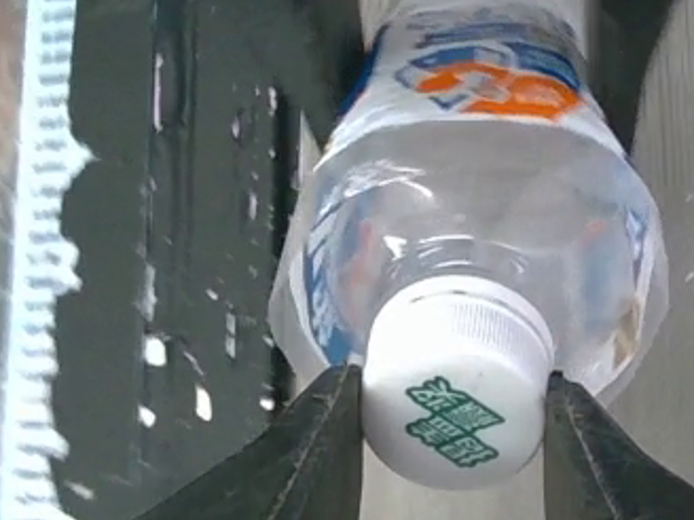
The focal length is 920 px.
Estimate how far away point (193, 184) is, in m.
0.423
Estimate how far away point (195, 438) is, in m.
0.406
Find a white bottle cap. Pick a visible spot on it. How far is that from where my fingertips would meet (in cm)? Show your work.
Where the fingertips would meet: at (451, 394), depth ≈ 14.9 cm
White bottle cap: at (455, 370), depth ≈ 13.4 cm
Forward = object depth − fingertip depth = 13.4 − 14.9 = -1.5 cm
Right of the fingertips ≈ 0.1 cm
Down from the fingertips ≈ -0.5 cm
Distance = √(forward² + right² + down²) = √((-1.5)² + 0.1² + (-0.5)²) = 1.6 cm
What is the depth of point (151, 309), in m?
0.417
